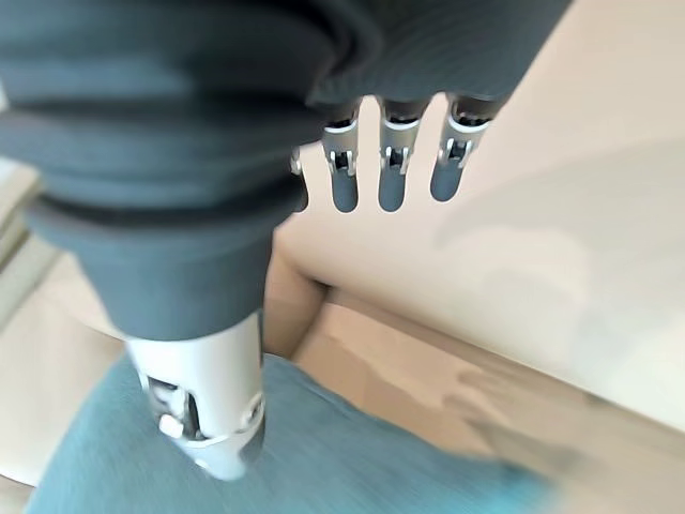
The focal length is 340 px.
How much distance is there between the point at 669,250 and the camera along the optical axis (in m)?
0.130

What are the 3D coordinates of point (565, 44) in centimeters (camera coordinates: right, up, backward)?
(10.1, 9.7, -14.2)

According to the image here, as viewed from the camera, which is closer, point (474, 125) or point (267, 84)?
point (267, 84)

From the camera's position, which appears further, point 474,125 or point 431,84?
point 474,125

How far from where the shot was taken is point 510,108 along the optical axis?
16.4cm

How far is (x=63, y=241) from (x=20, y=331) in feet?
1.735

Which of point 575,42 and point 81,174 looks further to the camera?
point 575,42

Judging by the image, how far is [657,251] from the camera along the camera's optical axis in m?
0.134

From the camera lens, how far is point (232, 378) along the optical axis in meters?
0.068

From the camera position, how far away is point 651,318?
143mm

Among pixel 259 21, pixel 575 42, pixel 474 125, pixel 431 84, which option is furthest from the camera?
pixel 575 42

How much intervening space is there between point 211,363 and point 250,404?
0.019 metres

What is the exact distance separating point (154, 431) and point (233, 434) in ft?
0.758

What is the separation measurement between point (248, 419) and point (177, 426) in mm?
15

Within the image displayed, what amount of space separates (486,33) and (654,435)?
0.638 feet

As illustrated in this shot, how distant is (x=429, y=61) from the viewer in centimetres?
6.6

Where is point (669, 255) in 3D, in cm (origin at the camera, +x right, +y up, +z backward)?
(13.4, 0.7, -13.1)

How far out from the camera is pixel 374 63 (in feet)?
0.209

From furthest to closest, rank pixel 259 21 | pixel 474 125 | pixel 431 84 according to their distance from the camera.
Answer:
1. pixel 474 125
2. pixel 431 84
3. pixel 259 21

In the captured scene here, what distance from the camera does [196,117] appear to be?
0.044m

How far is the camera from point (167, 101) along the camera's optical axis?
4.4 cm

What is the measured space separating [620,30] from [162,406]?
0.662 feet

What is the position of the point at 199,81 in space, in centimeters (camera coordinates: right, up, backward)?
(-1.6, 2.5, -4.4)
